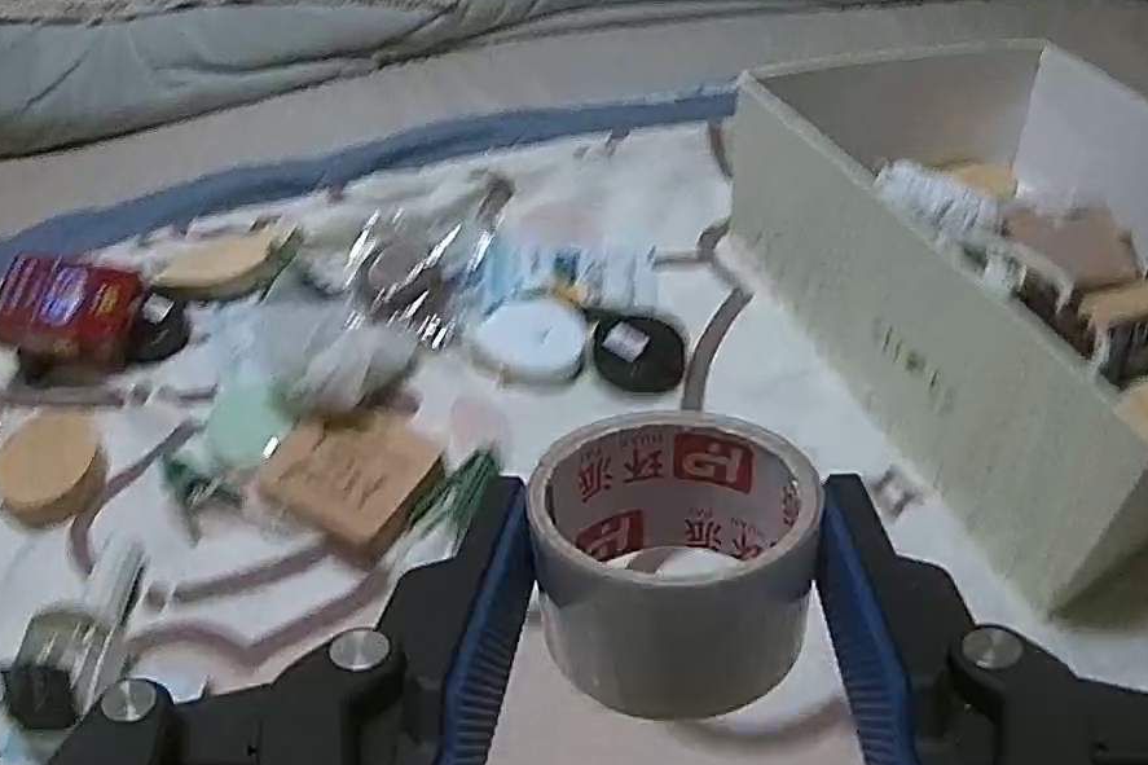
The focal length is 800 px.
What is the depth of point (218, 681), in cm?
24.6
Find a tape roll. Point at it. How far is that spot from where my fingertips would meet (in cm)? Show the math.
Where the fingertips would meet: at (665, 504), depth ≈ 13.1 cm
Tape roll: at (699, 640), depth ≈ 10.0 cm
Ahead = object depth - fingertip depth = 10.0 - 13.1 = -3.1 cm
Right of the fingertips ≈ 0.5 cm
Down from the fingertips ≈ 1.1 cm
Distance = sqrt(ahead^2 + right^2 + down^2) = sqrt((-3.1)^2 + 0.5^2 + 1.1^2) = 3.3 cm
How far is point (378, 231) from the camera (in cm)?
43.1
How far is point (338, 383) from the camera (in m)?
0.331
